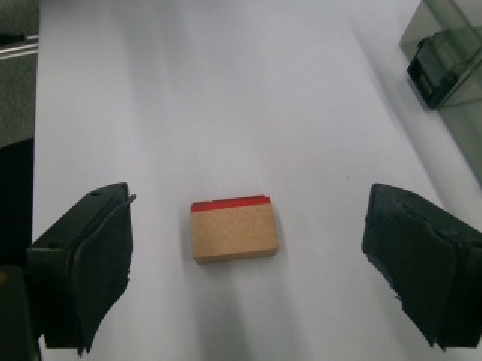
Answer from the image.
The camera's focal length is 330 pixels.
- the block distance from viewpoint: 137 mm.
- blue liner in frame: False.
